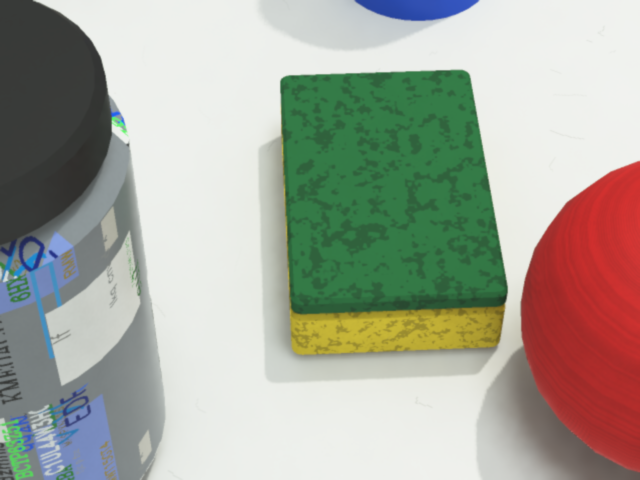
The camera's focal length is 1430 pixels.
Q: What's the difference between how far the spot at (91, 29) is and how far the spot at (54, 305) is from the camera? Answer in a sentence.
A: From the viewpoint, the spot at (91, 29) is farther than the spot at (54, 305) by approximately 18.8 cm.
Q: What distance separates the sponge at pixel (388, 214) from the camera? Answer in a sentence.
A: The depth of the sponge at pixel (388, 214) is 38.6 cm.
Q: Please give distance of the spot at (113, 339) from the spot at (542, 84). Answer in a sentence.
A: The spot at (542, 84) lies at a distance from the spot at (113, 339) of about 20.0 cm.
